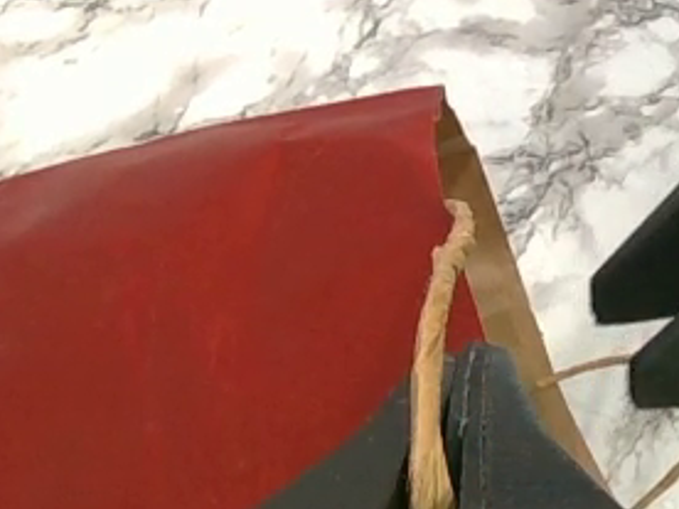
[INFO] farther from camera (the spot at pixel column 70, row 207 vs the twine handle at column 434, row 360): The spot at pixel column 70, row 207
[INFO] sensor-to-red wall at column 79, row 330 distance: 24.3 centimeters
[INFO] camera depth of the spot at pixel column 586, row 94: 62.5 centimeters
